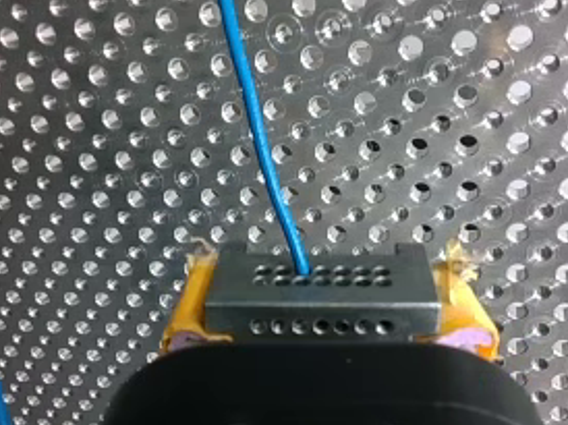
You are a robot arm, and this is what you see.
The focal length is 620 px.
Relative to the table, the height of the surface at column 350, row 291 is 15.0 cm.
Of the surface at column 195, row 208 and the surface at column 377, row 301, the surface at column 195, row 208 is lower.
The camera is 24.6 cm above the table.
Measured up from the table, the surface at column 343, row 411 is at 19.2 cm.
